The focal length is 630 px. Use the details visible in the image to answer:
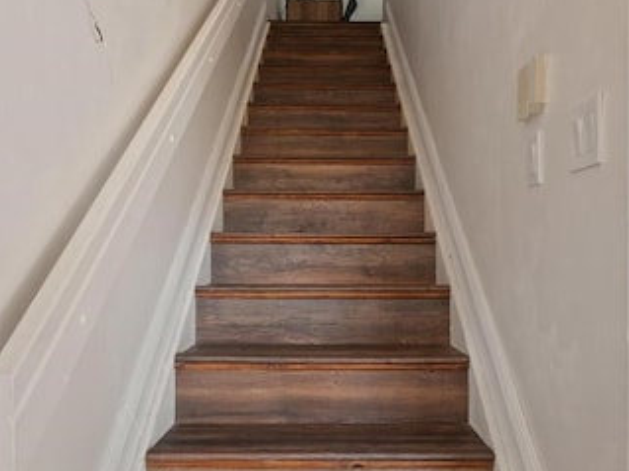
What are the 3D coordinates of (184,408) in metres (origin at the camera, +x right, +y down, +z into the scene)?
(-0.33, 0.44, 1.59)

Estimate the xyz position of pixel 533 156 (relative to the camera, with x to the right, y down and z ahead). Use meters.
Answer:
(0.42, -0.15, 1.20)

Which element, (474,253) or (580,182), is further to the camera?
(474,253)

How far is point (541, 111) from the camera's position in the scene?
3.83ft

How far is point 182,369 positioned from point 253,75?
2.01 m

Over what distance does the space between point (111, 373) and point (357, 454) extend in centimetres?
55

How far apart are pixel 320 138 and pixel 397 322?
1.06 meters

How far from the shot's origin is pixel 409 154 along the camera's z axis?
2530 mm

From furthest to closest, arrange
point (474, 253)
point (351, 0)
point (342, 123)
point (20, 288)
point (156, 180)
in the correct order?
point (351, 0)
point (342, 123)
point (474, 253)
point (156, 180)
point (20, 288)

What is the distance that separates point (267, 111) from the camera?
292cm

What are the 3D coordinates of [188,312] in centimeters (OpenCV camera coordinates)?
(-35, 22, 175)

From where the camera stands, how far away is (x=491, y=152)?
4.88ft

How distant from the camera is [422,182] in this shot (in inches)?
88.8

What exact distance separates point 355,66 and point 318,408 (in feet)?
7.58

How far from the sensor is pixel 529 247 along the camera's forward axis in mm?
1234

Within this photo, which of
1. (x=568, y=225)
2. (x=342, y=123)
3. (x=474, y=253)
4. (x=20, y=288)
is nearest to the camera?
(x=20, y=288)

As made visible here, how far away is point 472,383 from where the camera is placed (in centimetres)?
154

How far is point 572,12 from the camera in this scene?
3.44 feet

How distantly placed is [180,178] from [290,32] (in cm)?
250

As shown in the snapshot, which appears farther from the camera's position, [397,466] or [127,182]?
[397,466]

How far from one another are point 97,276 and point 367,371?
2.67 feet

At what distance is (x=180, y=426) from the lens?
155 centimetres
